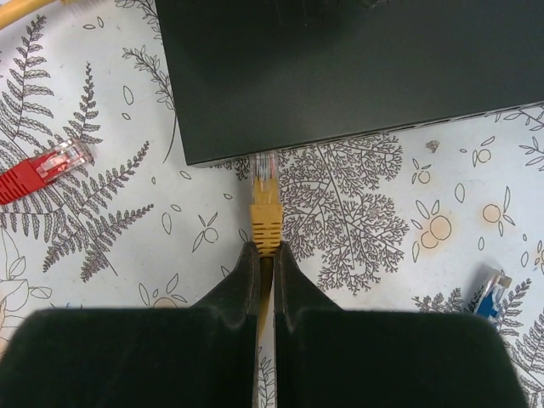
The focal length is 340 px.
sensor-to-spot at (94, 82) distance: 5.8 inches
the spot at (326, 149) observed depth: 5.9 inches
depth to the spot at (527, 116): 5.8 inches
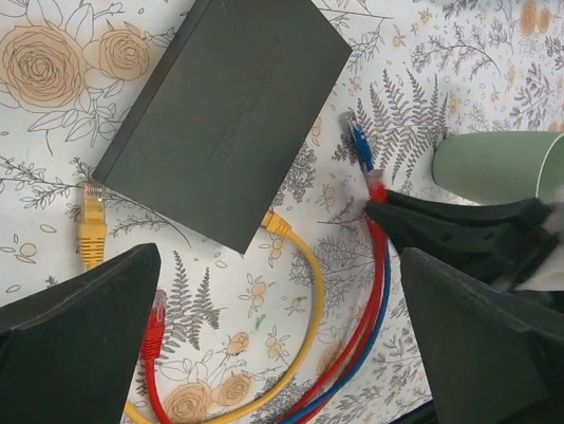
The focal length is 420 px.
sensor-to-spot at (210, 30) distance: 8.6 inches
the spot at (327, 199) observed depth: 13.2 inches
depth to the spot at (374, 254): 15.2 inches
